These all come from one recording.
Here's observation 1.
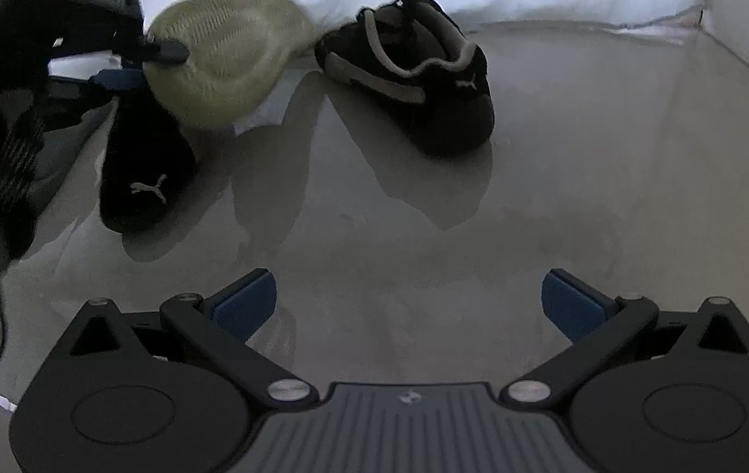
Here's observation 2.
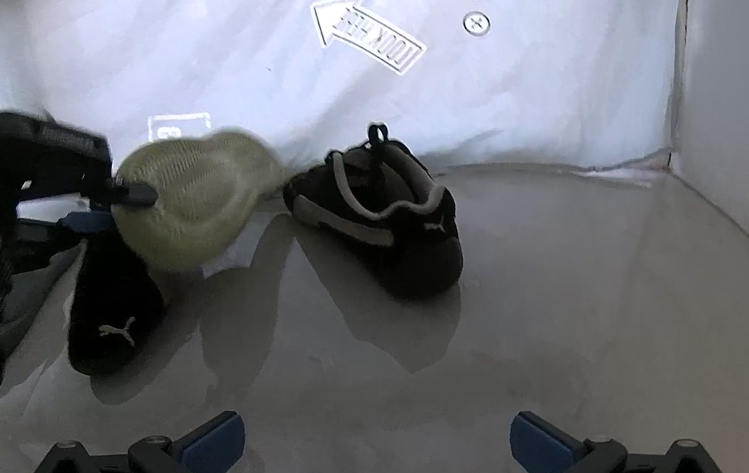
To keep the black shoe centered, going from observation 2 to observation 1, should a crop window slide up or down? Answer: Up.
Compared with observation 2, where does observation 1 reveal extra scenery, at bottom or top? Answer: Bottom.
